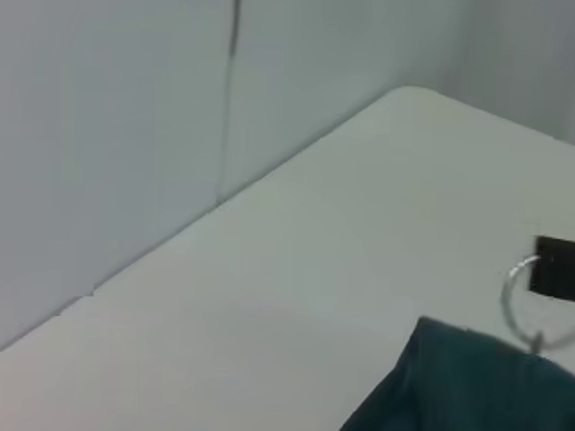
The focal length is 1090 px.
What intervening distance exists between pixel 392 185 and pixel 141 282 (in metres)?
0.187

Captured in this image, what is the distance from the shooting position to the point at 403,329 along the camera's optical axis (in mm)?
573

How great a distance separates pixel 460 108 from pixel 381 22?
0.337 ft

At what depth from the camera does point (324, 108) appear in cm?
70.6

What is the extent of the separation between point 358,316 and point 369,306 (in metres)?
0.011

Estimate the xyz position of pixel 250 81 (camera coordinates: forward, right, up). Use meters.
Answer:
(0.611, -0.021, 0.075)

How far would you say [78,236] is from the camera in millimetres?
538

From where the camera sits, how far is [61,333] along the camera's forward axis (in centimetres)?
54.2

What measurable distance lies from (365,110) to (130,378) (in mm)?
309

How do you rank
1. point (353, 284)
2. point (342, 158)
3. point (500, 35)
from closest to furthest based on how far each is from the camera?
point (353, 284)
point (342, 158)
point (500, 35)

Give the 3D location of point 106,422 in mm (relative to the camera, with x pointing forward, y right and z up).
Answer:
(498, -80, -92)

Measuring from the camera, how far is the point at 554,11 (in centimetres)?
101.1

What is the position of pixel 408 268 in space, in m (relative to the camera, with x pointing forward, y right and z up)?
(0.619, 0.069, -0.030)

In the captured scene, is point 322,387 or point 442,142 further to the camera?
point 442,142

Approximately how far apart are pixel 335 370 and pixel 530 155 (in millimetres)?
274

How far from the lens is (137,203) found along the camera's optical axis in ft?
1.867

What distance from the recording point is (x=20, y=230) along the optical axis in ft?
1.631

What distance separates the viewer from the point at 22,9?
0.433 meters

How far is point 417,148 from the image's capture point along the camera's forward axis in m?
0.730

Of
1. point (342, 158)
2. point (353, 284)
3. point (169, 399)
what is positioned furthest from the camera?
point (342, 158)

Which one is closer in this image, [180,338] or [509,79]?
[180,338]

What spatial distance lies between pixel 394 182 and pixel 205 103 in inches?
6.34

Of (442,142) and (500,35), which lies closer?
(442,142)
